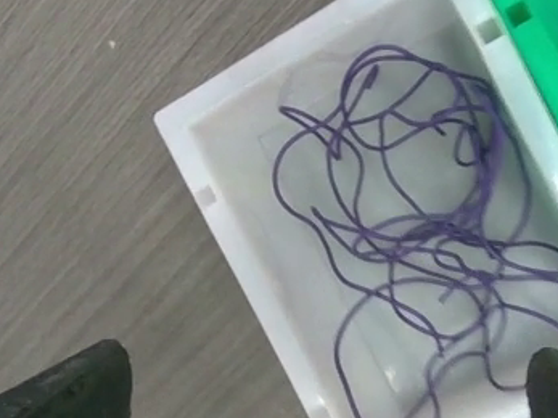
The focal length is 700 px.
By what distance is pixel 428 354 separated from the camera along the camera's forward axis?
304 mm

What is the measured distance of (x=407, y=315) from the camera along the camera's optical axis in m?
0.302

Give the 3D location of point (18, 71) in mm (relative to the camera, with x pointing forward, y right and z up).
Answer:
(365, -129, 68)

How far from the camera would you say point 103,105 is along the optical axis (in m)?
0.352

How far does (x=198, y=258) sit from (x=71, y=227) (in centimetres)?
7.0

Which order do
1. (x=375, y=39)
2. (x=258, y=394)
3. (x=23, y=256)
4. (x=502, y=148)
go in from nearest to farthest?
(x=375, y=39), (x=502, y=148), (x=258, y=394), (x=23, y=256)

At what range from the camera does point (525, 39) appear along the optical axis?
21.8 centimetres

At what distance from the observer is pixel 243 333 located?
1.104ft

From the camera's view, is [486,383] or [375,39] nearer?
[375,39]

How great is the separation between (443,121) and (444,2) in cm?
5.9

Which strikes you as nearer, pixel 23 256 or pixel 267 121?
pixel 267 121

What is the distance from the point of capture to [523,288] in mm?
291

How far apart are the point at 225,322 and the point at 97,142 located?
10.9cm

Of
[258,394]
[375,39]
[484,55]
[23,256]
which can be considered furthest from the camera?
[23,256]

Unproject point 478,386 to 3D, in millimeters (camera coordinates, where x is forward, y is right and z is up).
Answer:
(303, 91, -80)

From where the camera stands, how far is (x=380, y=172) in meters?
0.300

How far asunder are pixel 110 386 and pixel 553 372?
0.084m

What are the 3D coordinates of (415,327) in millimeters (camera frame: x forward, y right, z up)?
(302, 61, -53)

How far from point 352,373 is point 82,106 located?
0.188 m

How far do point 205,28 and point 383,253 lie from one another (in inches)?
5.27

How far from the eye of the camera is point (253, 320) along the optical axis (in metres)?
0.335

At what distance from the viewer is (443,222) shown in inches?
11.63

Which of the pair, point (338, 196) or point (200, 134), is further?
point (338, 196)
